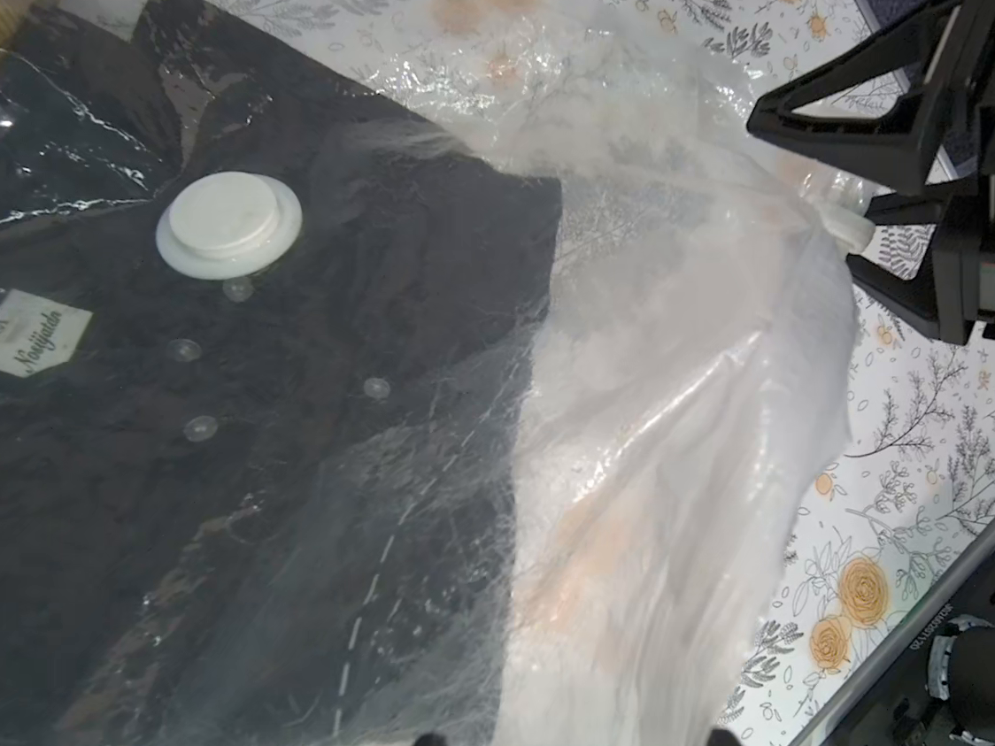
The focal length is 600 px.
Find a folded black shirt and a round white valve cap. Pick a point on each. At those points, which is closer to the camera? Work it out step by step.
Folded black shirt: at (168, 491), depth: about 22.9 cm
Round white valve cap: at (228, 222), depth: about 25.3 cm
Compare the depths: 22.9 < 25.3
Closer to the camera: folded black shirt
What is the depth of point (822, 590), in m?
0.355
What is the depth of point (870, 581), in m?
0.369
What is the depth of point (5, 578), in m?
0.206
